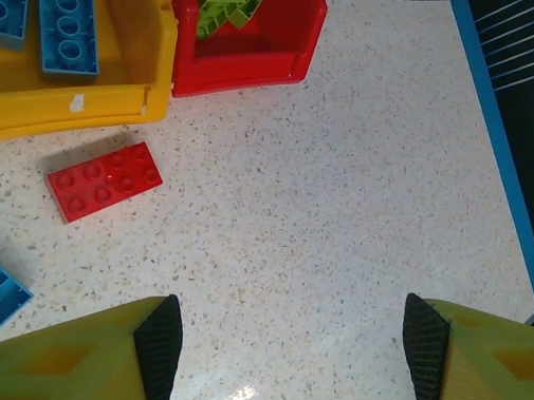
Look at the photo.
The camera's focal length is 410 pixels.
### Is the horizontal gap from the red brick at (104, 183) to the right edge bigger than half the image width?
yes

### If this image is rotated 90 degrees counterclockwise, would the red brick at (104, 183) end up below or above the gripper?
below

